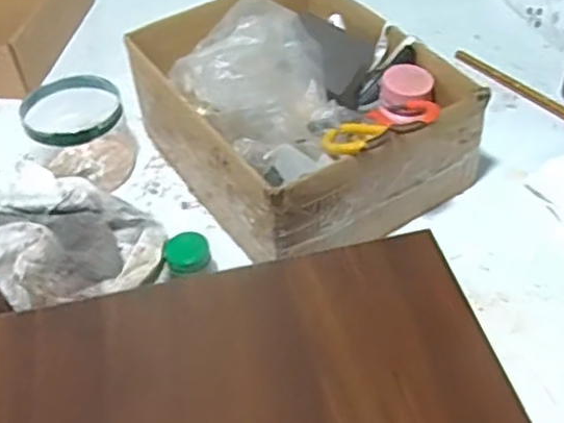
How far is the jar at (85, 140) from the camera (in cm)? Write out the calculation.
Opposite edges: (25, 132), (132, 132)
Physical size ≈ 11.6 cm
Size in pixels = 132 − 25 = 107 px
Focal length ≈ 680 px
Depth = focal length × physical size ÷ size in pixels = 680 × 11.6 ÷ 107 = 73.7 cm
